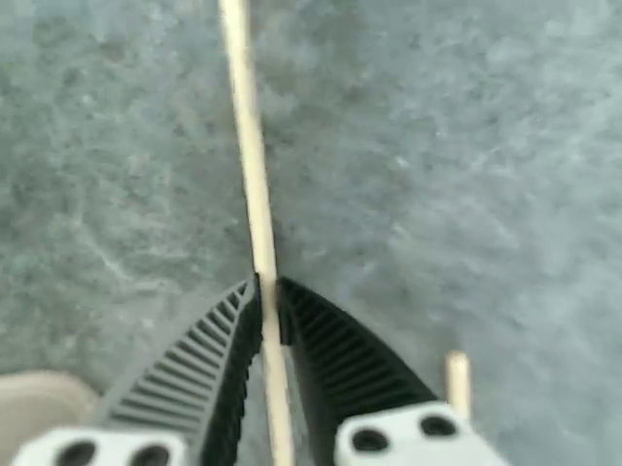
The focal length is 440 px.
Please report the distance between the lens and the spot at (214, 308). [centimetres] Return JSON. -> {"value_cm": 10.7}
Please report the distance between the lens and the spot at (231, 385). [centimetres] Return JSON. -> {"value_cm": 9.4}
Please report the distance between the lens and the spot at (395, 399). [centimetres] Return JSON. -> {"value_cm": 8.4}
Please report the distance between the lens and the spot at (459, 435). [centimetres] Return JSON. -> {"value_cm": 7.3}
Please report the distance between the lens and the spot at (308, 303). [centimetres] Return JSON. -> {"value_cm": 11.1}
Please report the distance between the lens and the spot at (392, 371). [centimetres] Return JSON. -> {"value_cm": 8.9}
